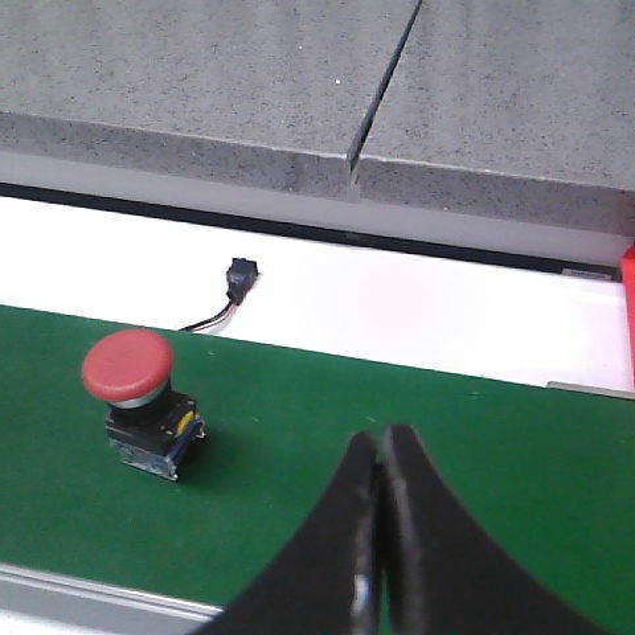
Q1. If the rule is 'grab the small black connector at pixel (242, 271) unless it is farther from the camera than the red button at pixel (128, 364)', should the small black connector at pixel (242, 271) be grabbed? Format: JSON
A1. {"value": "no"}

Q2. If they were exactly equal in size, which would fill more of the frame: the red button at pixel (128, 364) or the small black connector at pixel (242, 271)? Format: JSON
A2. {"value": "the red button"}

